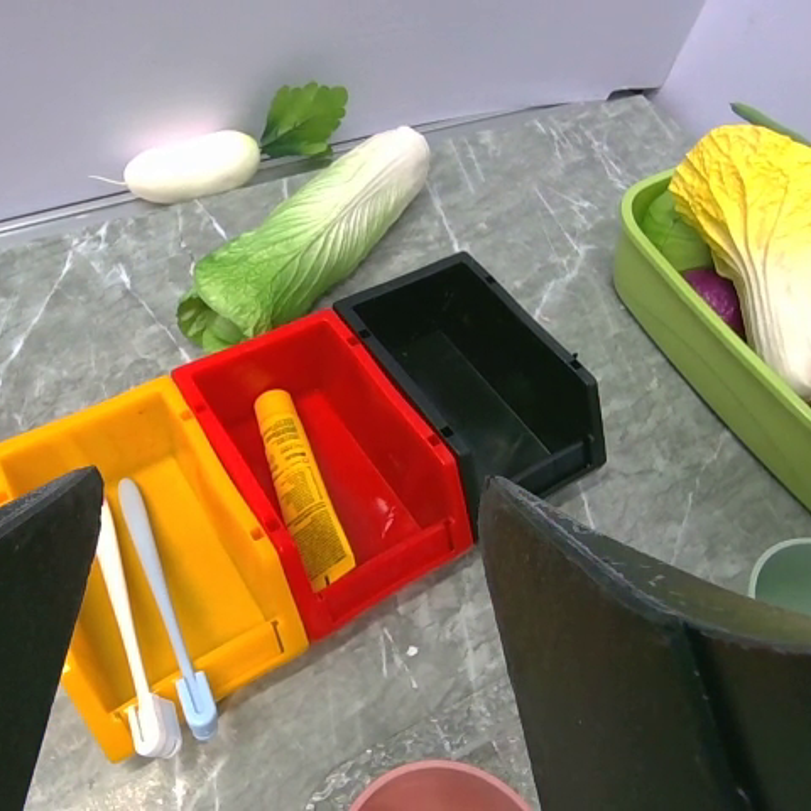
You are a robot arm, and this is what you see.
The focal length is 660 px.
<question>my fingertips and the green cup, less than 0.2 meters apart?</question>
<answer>no</answer>
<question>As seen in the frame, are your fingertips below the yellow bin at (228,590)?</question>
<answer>no</answer>
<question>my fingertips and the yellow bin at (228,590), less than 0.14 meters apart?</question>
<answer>no</answer>
